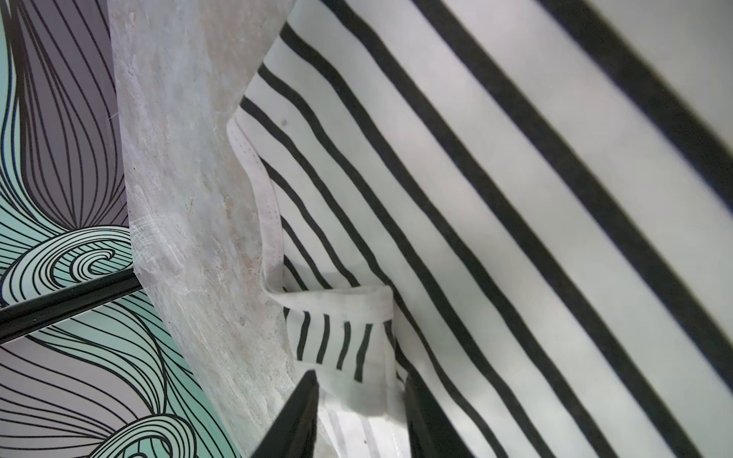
What is the fingertip distance to the striped cloth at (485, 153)? In mm, please. Roughly is fine.
83 millimetres.
